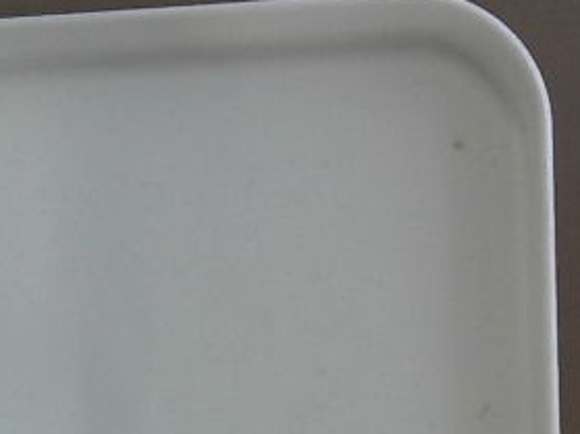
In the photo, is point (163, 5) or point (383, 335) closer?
point (383, 335)

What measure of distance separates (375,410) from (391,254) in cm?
4.0

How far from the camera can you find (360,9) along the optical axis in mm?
248

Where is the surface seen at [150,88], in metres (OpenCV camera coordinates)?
(-0.036, -0.034, 0.264)

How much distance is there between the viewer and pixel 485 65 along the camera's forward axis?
240mm

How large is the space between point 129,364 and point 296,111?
0.080 metres

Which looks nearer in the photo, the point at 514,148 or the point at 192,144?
the point at 514,148

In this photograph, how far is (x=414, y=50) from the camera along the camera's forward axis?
24.6 cm

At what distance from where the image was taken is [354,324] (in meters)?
0.245

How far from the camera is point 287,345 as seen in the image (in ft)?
0.816

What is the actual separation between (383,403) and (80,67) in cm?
12.1

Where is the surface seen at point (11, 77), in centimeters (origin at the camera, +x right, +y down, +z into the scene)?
(-7.4, -3.7, 27.4)

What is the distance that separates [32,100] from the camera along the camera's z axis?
27.2 centimetres

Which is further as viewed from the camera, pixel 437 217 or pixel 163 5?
pixel 163 5

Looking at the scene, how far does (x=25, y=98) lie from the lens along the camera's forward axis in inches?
10.73

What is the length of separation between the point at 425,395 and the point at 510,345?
0.025 meters

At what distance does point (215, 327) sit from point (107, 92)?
0.226ft

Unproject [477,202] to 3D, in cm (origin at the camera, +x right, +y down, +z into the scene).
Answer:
(4.7, -0.4, 24.0)

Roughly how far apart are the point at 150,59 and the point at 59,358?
0.083 metres

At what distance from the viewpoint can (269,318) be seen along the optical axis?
0.251 meters

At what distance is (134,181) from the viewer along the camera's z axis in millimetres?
263
